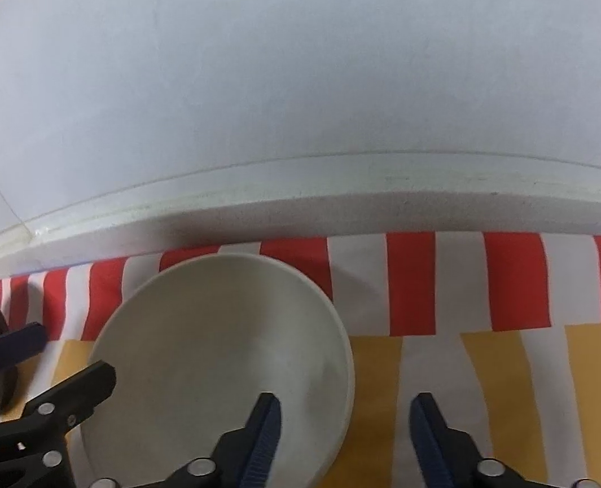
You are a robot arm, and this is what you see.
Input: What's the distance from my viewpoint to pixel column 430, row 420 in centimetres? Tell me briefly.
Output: Roughly 8.5 cm.
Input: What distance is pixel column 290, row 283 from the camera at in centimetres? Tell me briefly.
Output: Estimated at 14.7 cm.
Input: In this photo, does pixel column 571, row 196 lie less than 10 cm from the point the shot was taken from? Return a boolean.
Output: false
